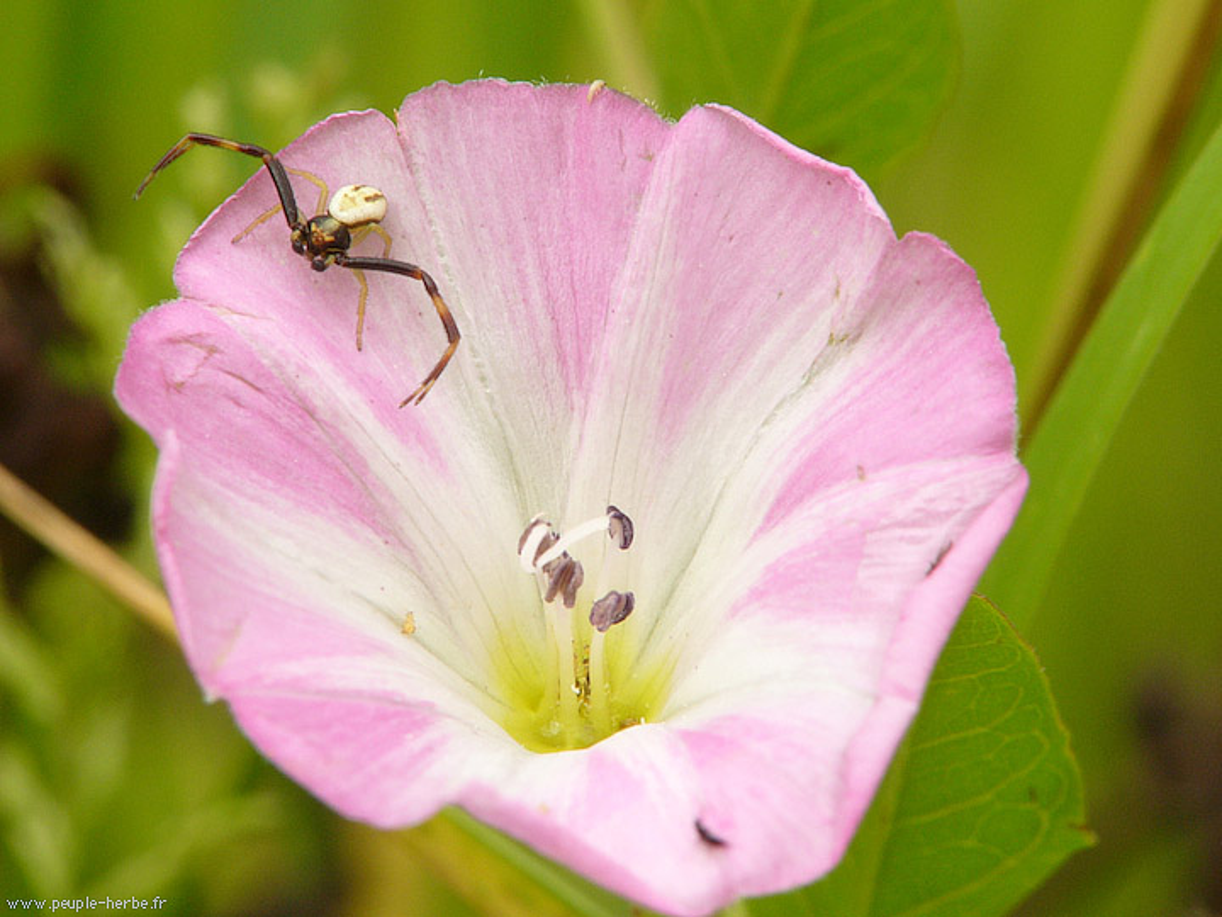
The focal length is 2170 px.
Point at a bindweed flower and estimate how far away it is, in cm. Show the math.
Pixel: (579, 483)
Endpoints: (117, 381), (973, 578)
Size in pixels = √((973 - 117)² + (578 - 381)²) = 878 px
Physical size ≈ 2.6 cm
Distance from the camera = focal length · physical size / size in pixels = 2170 · 2.6 / 878 = 6.4 cm
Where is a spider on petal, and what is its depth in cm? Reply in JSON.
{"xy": [331, 236], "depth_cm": 6.3}
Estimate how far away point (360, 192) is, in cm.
6.4
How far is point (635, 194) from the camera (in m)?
0.066
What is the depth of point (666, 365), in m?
0.067
